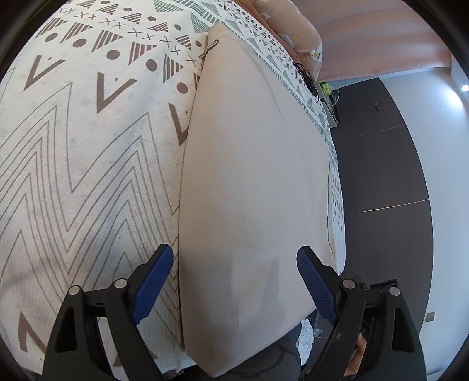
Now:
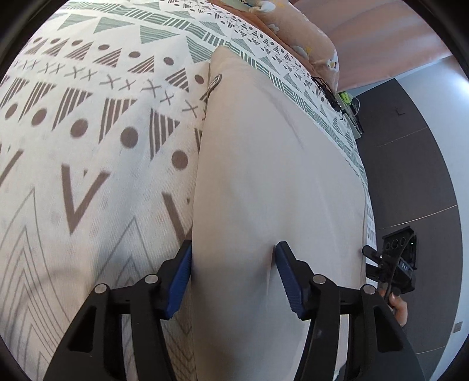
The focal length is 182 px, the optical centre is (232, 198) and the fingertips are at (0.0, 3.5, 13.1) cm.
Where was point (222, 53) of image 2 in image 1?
[219, 27]
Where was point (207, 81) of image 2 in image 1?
[204, 45]
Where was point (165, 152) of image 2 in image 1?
[173, 81]
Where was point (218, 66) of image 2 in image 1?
[215, 36]
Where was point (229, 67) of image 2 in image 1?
[225, 37]
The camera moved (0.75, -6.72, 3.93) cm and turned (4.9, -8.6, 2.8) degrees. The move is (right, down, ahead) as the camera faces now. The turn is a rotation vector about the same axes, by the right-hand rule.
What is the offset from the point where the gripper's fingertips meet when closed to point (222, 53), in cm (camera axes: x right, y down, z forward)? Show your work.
In image 1: (219, 27)
Lens distortion: too large to triangulate
Depth ≈ 18.4 cm
Right of the camera ≈ -1.4 cm
Down from the camera ≈ -19.4 cm
From the fingertips = (right, down, depth) - fingertips = (-1.4, -19.4, 18.4) - (0.0, 3.5, 13.1) = (-1.4, -22.9, 5.3) cm
If I closed now, would that point be between the fingertips? no
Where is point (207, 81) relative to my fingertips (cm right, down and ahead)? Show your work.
In image 1: (204, 45)
Lens distortion: too large to triangulate
Depth ≈ 17.2 cm
Right of the camera ≈ -2.9 cm
Down from the camera ≈ -13.3 cm
From the fingertips = (right, down, depth) - fingertips = (-2.9, -13.3, 17.2) - (0.0, 3.5, 13.1) = (-2.9, -16.8, 4.1) cm
If I closed now, would that point be between the fingertips? no
